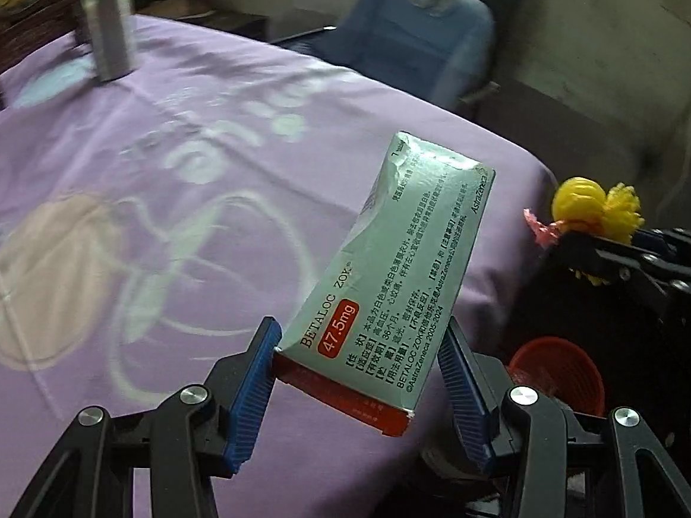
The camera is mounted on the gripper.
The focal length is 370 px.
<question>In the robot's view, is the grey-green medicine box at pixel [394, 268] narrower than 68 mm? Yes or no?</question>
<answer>yes</answer>
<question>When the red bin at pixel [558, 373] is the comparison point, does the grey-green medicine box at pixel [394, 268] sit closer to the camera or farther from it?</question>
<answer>closer</answer>
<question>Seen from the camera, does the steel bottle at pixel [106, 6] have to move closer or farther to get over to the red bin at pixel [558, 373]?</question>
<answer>farther</answer>
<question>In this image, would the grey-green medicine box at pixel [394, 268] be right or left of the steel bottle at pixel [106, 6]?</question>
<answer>right</answer>
